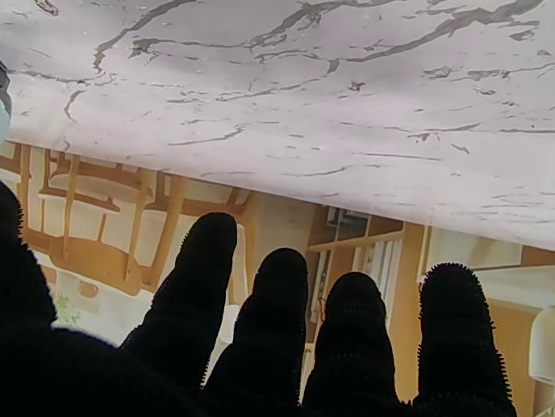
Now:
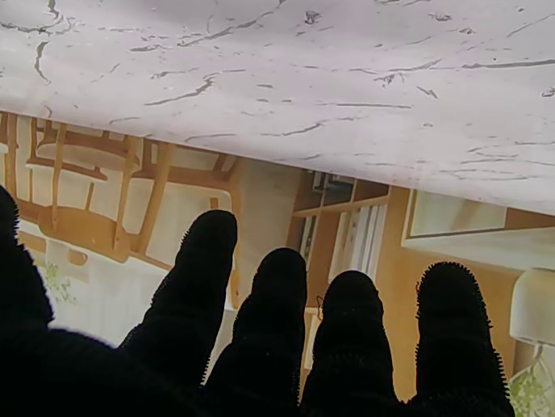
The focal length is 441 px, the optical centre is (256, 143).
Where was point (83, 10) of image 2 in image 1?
[128, 68]
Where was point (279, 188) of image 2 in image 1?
[293, 223]
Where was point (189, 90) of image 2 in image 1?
[218, 135]
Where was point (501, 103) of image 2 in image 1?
[533, 161]
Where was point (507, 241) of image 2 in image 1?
[524, 278]
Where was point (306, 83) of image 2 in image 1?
[338, 135]
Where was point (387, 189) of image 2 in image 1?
[402, 225]
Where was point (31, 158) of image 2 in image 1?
[43, 188]
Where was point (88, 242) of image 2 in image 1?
[99, 273]
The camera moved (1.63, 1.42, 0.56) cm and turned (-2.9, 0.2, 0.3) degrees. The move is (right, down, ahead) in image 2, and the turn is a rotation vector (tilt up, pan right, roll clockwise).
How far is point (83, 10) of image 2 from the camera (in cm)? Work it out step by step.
In image 1: (128, 68)
Lens distortion: small
With the camera's turn undone = (128, 68) rotated by (2.9, -0.2, -0.3) degrees = (125, 45)
Disparity in x = 125 - 83 = 42 px
Pixels from centre = 125 - 256 = -131 px
Depth = (focal length * move right - pixels from centre * move ahead) / disparity = (441 * 1.63 - (-131) * 0.56) / 42 = (718.83 - (-73.36)) / 42 = 792.19 / 42 = 18.9 cm
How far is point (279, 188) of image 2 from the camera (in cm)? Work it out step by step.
In image 1: (293, 223)
Lens distortion: small
With the camera's turn undone = (293, 223) rotated by (2.9, -0.2, -0.3) degrees = (292, 200)
Disparity in x = 292 - 279 = 13 px
Pixels from centre = 292 - 256 = 36 px
Depth = (focal length * move right - pixels from centre * move ahead) / disparity = (441 * 1.63 - 36 * 0.56) / 13 = (718.83 - 20.16) / 13 = 698.67 / 13 = 53.7 cm
